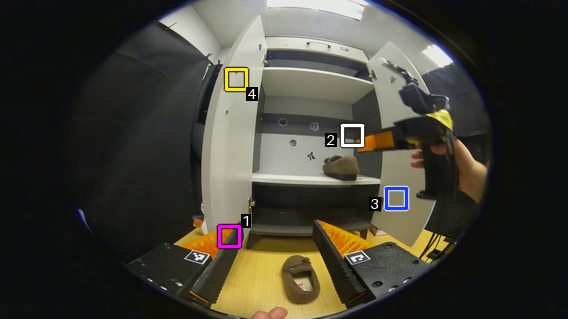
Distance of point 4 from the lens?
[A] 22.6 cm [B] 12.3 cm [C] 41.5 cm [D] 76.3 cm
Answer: A
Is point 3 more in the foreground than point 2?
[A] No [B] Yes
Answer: B
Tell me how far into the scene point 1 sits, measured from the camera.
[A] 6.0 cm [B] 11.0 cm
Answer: B
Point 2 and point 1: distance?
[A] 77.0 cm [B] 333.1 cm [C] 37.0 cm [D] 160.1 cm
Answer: A
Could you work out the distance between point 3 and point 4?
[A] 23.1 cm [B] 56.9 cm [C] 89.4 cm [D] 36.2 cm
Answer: B
